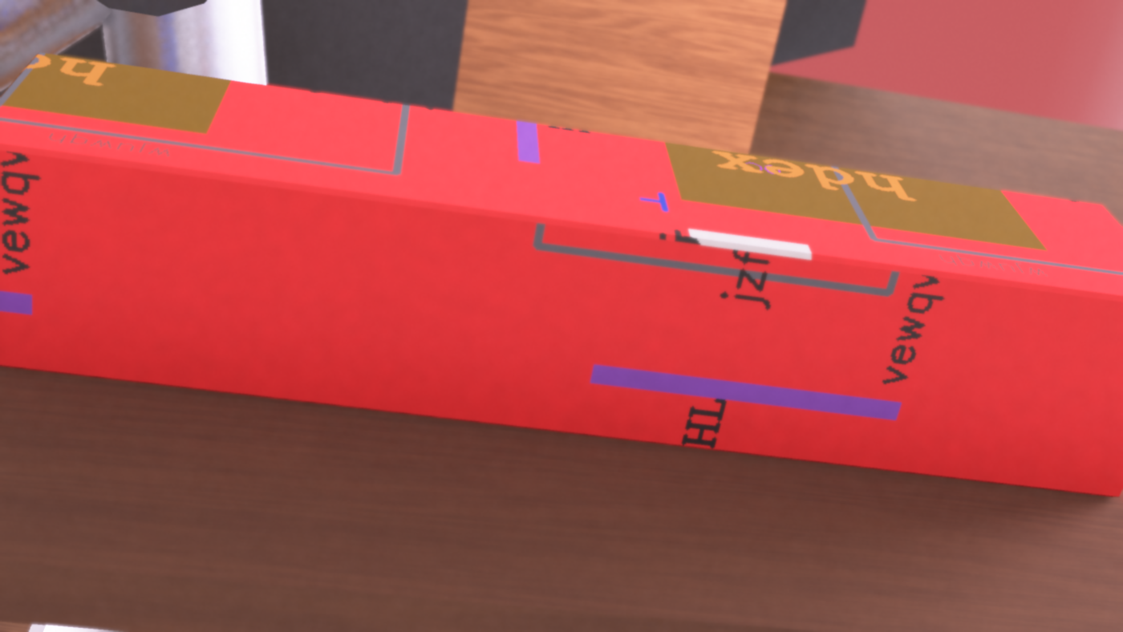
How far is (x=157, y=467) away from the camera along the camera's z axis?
226 millimetres

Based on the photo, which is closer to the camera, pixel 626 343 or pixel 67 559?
pixel 67 559

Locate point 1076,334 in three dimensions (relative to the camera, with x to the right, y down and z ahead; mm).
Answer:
(89, 3, 249)

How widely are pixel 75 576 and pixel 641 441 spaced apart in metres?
0.10

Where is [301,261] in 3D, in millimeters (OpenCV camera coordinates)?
(-43, -9, 236)

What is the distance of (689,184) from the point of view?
258 millimetres

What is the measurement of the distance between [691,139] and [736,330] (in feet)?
5.35

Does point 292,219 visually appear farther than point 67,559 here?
Yes

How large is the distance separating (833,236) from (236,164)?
0.10 m

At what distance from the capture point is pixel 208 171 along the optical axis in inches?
8.99

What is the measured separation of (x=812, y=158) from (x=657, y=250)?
4201 mm

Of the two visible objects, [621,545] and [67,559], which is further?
[621,545]

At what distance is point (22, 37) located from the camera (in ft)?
1.75

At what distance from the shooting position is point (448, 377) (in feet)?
0.81

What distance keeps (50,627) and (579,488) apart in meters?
0.14

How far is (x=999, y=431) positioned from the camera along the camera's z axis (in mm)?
258

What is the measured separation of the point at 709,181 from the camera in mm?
261

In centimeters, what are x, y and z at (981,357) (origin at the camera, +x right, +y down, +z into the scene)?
(7.3, 0.7, 25.1)

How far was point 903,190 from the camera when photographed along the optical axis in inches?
10.78

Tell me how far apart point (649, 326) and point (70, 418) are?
0.317 ft

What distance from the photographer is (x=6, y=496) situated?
0.21 meters
